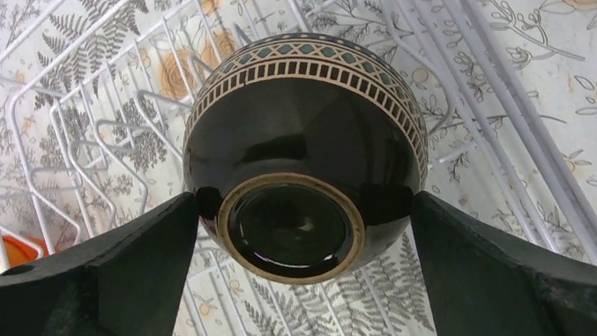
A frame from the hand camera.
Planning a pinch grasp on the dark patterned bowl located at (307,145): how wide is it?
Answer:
8.7cm.
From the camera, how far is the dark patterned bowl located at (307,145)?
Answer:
12.0cm.
